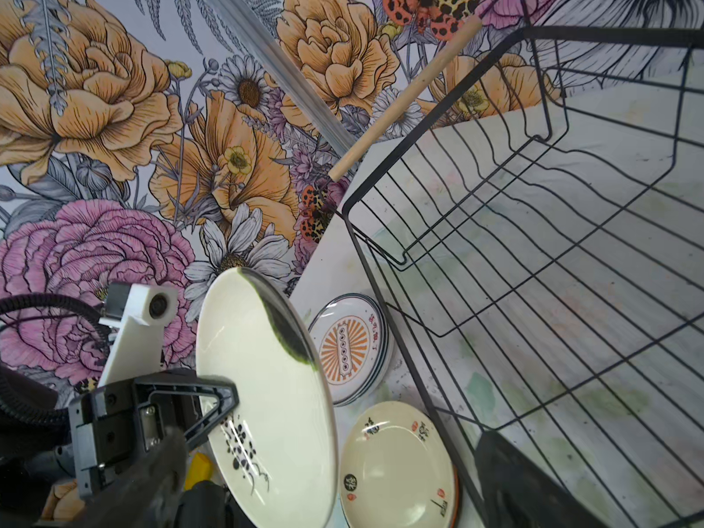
Counting only the direction the gripper points, the held plate at (266,366) is ahead of the jaw tips by 7.1 centimeters.
The lateral offset of the held plate at (266,366) from the gripper fingertips is 3.6 centimeters to the left.
